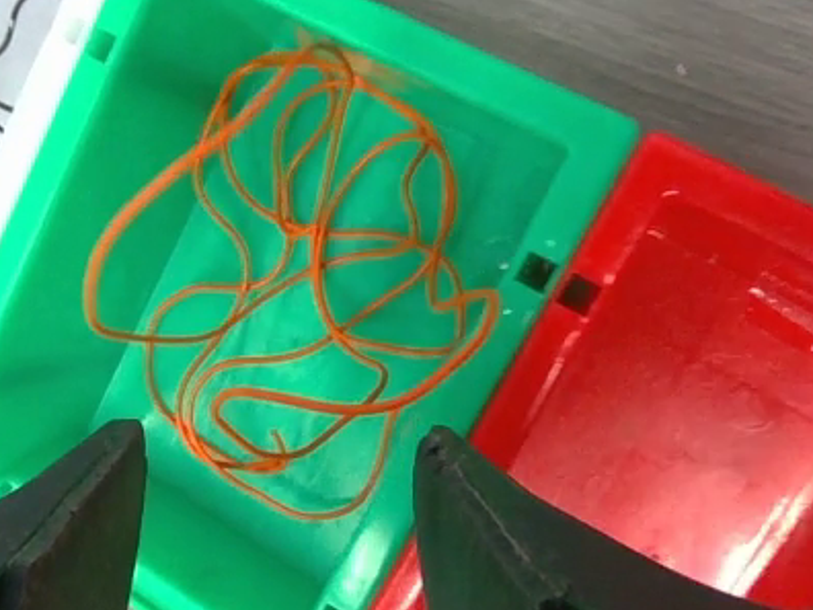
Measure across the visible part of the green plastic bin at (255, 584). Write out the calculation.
Actual span ~ 11.8 cm
Edge pixels: (30, 179), (470, 426)
Span in pixels = sqrt((470 - 30)**2 + (426 - 179)**2) = 505 px
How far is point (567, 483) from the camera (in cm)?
25.4
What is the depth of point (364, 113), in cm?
26.3
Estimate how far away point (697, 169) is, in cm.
16.9
